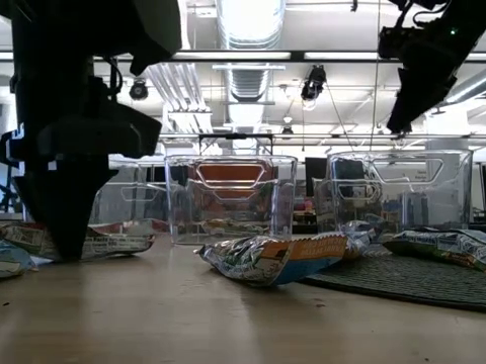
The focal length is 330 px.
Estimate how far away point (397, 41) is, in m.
0.44
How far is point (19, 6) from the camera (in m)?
0.24
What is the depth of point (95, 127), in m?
0.20
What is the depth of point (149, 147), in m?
0.29
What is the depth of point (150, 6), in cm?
22.3
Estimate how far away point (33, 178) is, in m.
0.22
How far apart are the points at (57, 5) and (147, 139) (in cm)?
11.8
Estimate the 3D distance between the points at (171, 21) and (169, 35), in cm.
1.3
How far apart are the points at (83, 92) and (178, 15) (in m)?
0.10
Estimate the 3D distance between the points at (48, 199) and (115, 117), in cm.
8.2
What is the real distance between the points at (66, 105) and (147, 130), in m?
0.07
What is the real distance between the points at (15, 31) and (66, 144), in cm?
12.9
